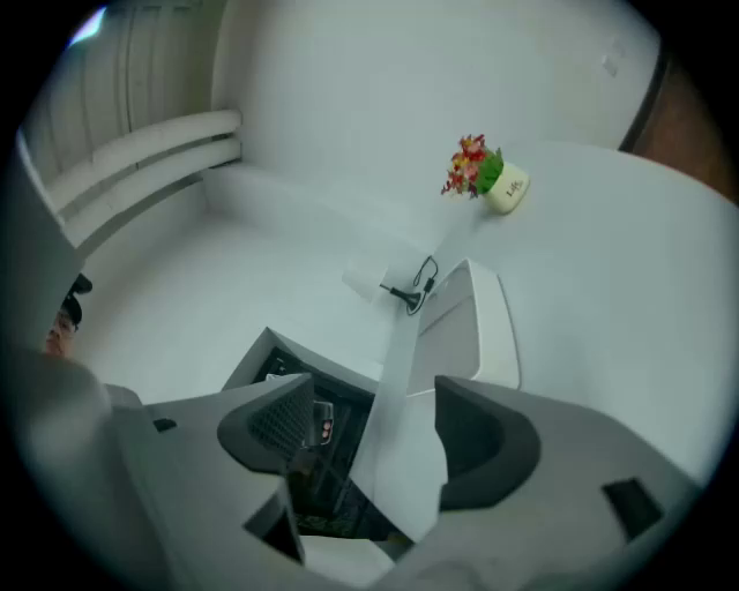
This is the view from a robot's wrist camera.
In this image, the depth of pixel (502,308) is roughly 25.5cm.
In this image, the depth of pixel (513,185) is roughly 30.1cm.
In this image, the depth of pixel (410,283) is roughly 107.5cm.
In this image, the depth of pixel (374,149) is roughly 78.9cm.
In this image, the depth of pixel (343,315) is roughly 95.7cm.
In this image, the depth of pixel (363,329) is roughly 94.1cm.
